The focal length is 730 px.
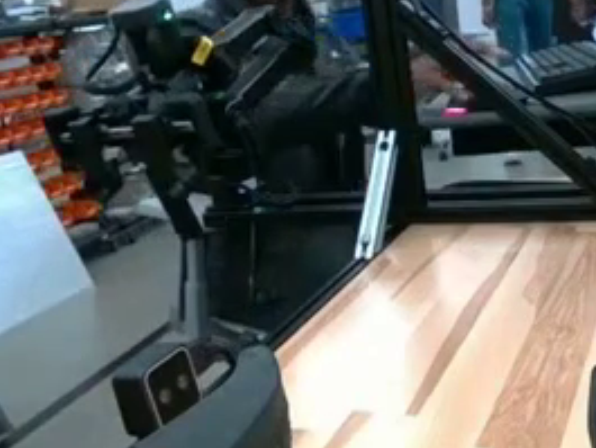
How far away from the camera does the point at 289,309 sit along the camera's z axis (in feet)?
2.014

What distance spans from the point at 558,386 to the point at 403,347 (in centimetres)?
11.5

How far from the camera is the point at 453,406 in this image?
0.416 m

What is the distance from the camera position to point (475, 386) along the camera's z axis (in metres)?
0.431

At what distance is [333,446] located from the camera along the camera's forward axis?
40.3 centimetres

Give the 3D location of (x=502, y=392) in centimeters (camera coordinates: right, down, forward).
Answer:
(12.1, 10.0, 41.7)

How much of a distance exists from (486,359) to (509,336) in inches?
1.27

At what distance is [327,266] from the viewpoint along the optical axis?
691mm

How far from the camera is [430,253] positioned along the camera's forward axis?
25.38 inches

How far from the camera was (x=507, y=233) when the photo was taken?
0.656 metres

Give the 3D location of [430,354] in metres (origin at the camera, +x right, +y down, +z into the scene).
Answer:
(0.089, 0.087, 0.478)

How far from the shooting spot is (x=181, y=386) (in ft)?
1.552

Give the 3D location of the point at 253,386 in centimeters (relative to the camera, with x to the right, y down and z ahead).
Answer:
(-0.6, 2.1, 9.6)

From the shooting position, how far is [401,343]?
49.9cm

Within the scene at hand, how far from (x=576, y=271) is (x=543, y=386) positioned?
0.535ft
